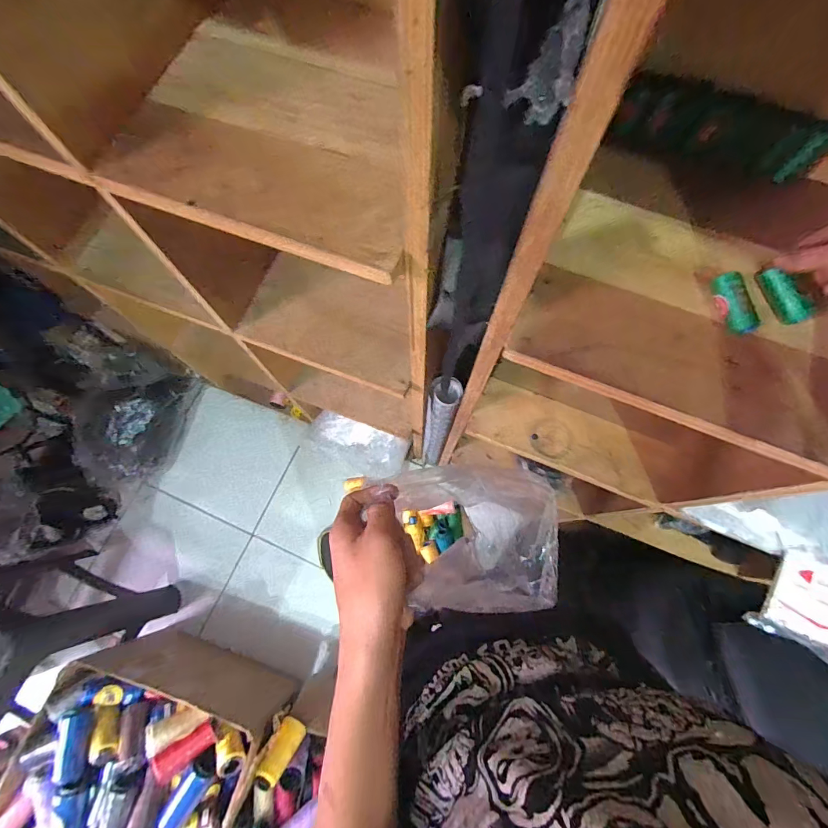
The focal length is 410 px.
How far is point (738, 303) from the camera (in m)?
0.365
